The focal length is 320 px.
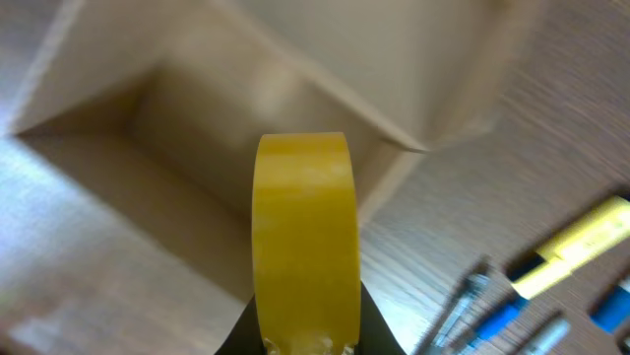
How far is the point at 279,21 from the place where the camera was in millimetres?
166

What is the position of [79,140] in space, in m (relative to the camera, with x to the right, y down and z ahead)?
(-0.163, -0.025, 0.222)

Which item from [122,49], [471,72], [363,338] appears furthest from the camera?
[122,49]

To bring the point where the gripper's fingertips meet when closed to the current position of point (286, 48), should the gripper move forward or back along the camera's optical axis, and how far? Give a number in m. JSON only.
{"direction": "forward", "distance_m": 0.069}

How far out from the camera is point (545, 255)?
26.5cm

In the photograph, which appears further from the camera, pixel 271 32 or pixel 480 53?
pixel 480 53

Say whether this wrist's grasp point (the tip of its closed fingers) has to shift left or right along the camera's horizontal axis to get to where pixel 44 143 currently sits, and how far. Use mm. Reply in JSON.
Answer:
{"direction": "left", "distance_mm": 164}

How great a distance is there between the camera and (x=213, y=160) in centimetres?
27.9

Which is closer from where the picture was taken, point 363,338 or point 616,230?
point 363,338

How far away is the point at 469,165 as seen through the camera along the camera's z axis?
265 millimetres

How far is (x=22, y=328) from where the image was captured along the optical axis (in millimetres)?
331

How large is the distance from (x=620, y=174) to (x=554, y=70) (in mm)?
102

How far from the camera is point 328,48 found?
0.169m

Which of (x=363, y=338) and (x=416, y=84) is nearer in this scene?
(x=363, y=338)

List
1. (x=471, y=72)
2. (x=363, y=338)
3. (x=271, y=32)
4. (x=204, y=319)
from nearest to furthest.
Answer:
(x=363, y=338)
(x=271, y=32)
(x=471, y=72)
(x=204, y=319)

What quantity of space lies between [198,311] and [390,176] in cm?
24.4

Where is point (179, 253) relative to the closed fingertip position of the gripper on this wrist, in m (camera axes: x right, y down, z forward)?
(-0.080, 0.012, 0.098)

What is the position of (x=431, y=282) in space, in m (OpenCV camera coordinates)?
(0.108, 0.096, 0.288)

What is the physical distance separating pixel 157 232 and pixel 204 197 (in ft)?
0.264

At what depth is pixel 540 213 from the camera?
0.268 meters

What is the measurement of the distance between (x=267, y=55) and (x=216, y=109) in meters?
0.062

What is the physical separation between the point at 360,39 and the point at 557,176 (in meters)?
0.209

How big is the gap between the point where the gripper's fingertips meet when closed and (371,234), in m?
0.196

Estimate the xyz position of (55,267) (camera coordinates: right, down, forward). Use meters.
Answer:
(-0.254, 0.090, 0.313)

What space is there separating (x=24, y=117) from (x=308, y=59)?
6.52 inches

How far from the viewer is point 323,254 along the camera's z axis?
67 millimetres

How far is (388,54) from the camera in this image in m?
0.177
